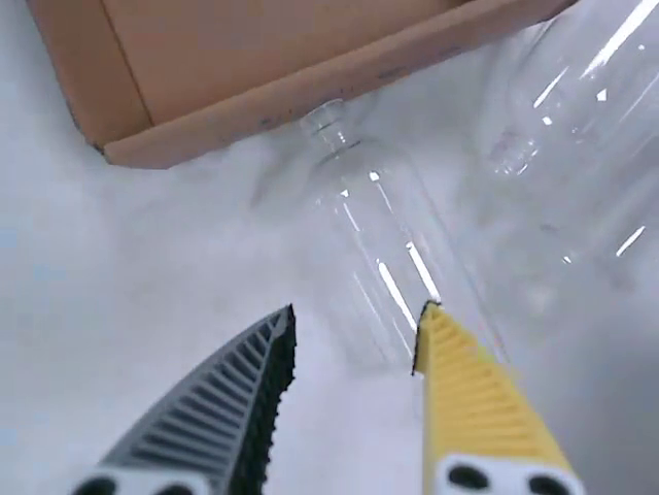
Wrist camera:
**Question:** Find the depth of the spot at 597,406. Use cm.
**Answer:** 19.1 cm

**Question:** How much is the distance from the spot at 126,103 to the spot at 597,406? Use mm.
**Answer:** 217 mm

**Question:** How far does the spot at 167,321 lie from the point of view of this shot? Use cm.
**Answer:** 19.3 cm

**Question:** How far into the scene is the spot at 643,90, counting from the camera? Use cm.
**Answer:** 17.8 cm

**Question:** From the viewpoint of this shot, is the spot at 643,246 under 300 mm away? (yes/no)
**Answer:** yes

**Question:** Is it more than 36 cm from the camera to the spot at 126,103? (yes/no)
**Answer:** no

